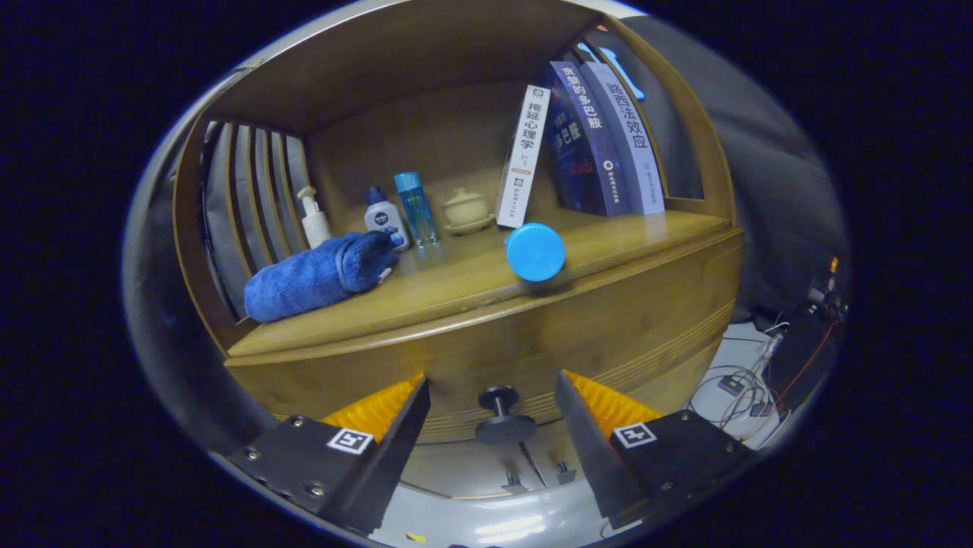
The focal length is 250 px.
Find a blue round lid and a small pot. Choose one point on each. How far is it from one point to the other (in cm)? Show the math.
Blue round lid: at (535, 246), depth ~ 12.9 cm
Small pot: at (464, 210), depth ~ 35.2 cm
Gap in the image plane ~ 12.1 cm
Depth gap = 35.2 - 12.9 = 22.3 cm
Total distance = sqrt(gap in the image plane**2 + depth gap**2) = sqrt(12.1**2 + 22.3**2) = 25.4 cm
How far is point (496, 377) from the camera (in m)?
0.144
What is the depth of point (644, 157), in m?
0.205
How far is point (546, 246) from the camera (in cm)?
12.8
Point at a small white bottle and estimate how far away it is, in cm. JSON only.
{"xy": [383, 219], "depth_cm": 37.4}
